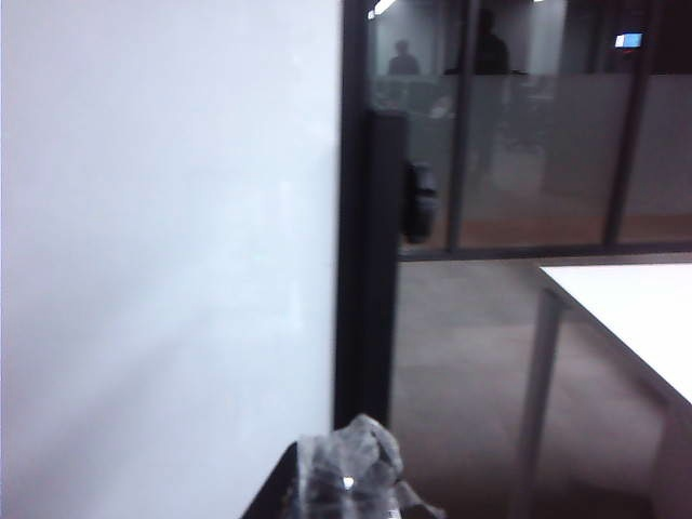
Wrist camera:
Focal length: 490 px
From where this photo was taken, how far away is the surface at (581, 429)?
The distance between the lens and the surface at (581, 429) is 5.6ft.
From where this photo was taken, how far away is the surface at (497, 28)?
The distance between the lens and the surface at (497, 28) is 9.0ft.
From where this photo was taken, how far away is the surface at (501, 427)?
The distance between the lens and the surface at (501, 427) is 5.7ft.
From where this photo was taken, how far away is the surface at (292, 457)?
The distance between the lens and the surface at (292, 457) is 0.3ft.
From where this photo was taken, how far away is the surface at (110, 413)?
The distance between the lens and the surface at (110, 413) is 1.0ft.
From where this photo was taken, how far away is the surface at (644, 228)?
The distance between the lens and the surface at (644, 228) is 10.2ft.
